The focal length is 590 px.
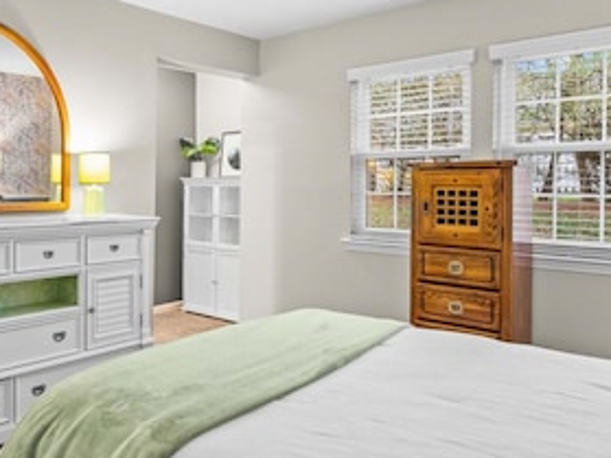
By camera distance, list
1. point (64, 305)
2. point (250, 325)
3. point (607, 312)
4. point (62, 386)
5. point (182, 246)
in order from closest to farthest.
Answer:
1. point (62, 386)
2. point (250, 325)
3. point (64, 305)
4. point (607, 312)
5. point (182, 246)

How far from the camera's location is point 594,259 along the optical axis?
12.7ft

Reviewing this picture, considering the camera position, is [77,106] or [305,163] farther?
[305,163]

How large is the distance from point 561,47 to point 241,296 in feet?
9.74

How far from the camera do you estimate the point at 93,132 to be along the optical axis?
3.56 meters

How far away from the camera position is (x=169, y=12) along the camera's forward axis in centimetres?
404

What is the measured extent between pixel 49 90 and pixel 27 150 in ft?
1.29

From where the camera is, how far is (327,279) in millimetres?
4760

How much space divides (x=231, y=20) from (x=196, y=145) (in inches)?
82.9

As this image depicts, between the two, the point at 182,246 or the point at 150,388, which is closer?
the point at 150,388

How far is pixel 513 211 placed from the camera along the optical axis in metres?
3.68

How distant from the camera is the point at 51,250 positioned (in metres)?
2.80

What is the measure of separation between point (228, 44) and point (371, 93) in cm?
117

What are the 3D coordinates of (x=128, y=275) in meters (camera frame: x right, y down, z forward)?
(-1.02, 0.26, 3.26)

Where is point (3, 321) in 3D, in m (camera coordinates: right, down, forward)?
(-1.43, 0.44, 2.58)

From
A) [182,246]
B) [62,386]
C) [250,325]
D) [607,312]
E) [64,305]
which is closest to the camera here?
[62,386]

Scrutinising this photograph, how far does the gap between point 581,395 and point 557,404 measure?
12cm

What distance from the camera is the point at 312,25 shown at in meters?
4.67

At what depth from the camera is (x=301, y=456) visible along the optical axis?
1372 millimetres

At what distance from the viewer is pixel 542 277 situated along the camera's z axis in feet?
13.2

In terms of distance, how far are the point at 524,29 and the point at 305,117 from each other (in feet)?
5.22

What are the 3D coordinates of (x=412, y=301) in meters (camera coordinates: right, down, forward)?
(0.60, 0.43, 3.96)
